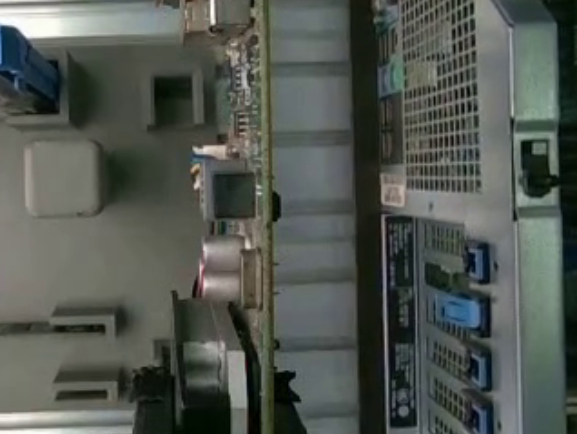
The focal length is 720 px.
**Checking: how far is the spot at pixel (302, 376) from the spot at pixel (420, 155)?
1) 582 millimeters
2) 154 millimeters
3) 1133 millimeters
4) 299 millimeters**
2)

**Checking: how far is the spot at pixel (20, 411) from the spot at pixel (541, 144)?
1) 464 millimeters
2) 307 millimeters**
2)

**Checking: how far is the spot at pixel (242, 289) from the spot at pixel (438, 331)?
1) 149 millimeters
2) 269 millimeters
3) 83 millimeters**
2)

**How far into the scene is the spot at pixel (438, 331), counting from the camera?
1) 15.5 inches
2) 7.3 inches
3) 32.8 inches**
1)

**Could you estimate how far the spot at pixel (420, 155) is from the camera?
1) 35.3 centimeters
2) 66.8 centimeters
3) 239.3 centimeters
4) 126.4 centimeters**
1)

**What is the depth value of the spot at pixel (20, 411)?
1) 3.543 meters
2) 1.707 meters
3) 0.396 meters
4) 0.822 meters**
3)

